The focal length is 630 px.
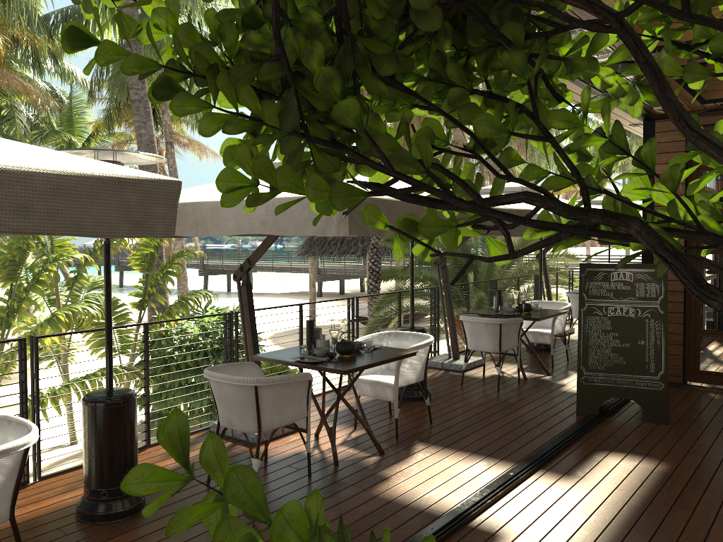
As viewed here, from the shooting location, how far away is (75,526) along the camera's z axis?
3.58 meters

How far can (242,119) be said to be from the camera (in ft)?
1.28

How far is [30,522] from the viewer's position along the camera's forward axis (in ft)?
11.9

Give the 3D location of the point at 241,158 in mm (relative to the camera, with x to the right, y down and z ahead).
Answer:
(-77, -64, 400)

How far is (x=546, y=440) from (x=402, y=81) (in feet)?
16.7

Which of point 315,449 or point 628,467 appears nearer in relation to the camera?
point 628,467

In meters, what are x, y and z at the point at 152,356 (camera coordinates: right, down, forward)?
(-3.98, 1.85, 11.93)

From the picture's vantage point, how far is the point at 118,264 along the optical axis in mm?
53615

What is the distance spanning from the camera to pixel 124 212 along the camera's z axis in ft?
7.28

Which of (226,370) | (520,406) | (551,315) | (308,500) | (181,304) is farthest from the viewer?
(181,304)

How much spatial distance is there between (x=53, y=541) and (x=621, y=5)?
12.7 feet

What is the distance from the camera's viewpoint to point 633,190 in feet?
1.54

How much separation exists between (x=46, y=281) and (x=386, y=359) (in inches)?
225

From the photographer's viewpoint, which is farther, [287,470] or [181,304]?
[181,304]

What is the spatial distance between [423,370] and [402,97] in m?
5.10

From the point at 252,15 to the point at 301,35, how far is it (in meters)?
0.06

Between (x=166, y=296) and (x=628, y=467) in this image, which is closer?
(x=628, y=467)

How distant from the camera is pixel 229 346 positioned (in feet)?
18.2

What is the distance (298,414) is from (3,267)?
18.9ft

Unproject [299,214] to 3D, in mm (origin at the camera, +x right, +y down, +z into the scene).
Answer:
(-333, -242, 3377)

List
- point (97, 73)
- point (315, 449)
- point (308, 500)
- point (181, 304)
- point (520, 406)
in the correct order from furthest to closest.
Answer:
point (97, 73)
point (181, 304)
point (520, 406)
point (315, 449)
point (308, 500)

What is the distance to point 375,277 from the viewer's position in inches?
578

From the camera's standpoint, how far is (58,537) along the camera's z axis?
11.3 feet
